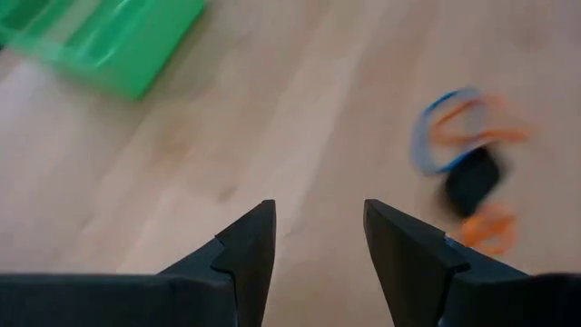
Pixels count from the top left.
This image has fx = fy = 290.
<question>Find the depth of the spot at pixel (73, 170).
a: 45.7 centimeters
b: 4.9 centimeters
c: 21.7 centimeters
d: 10.3 centimeters</question>
<answer>c: 21.7 centimeters</answer>
<question>Does the spot at pixel (264, 64) sit beyond the 60 centimeters mark from the camera?
a: Yes
b: No</question>
<answer>b: No</answer>
<question>checking depth order, the spot at pixel (278, 89) or the spot at pixel (478, 207) nearer the camera?
a: the spot at pixel (278, 89)
b: the spot at pixel (478, 207)</question>
<answer>b: the spot at pixel (478, 207)</answer>
<question>Depth of the spot at pixel (311, 308) from the viewer?
a: 32.9 centimeters
b: 10.0 centimeters
c: 18.1 centimeters
d: 5.5 centimeters</question>
<answer>c: 18.1 centimeters</answer>
<question>Compute the depth of the spot at pixel (456, 34) in camera coordinates.
a: 50.0 centimeters
b: 14.1 centimeters
c: 26.6 centimeters
d: 94.1 centimeters</question>
<answer>c: 26.6 centimeters</answer>
<question>Please report the distance between the lens and the spot at pixel (62, 231).
a: 35.2 centimeters
b: 20.0 centimeters</question>
<answer>b: 20.0 centimeters</answer>
<question>How far would I have to move to get from the spot at pixel (311, 308) to the spot at pixel (62, 231) in a straight line?
a: 70.5 centimeters
b: 35.3 centimeters
c: 17.7 centimeters
d: 8.9 centimeters</question>
<answer>c: 17.7 centimeters</answer>
<question>Let me check the distance from the spot at pixel (478, 207) to the spot at pixel (278, 89).
a: 9.1 centimeters
b: 16.9 centimeters
c: 4.9 centimeters
d: 2.7 centimeters</question>
<answer>b: 16.9 centimeters</answer>
